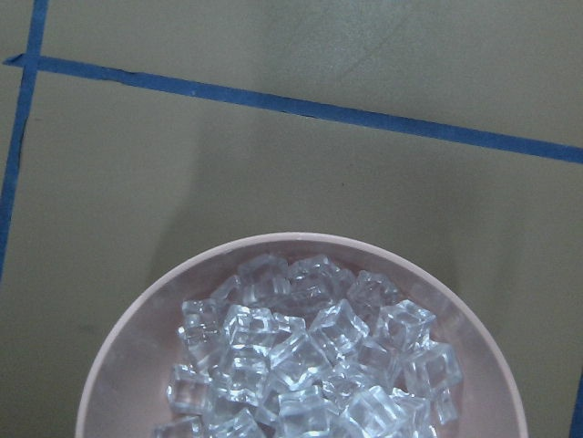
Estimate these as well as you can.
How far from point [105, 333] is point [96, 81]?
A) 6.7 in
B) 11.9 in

A

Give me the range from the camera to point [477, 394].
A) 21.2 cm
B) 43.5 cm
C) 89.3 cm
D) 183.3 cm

A

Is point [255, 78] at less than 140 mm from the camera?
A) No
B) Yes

A

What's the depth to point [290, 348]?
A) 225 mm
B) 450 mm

A

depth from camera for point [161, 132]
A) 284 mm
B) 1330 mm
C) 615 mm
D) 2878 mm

A

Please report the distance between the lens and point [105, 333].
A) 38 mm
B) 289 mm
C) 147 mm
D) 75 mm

B

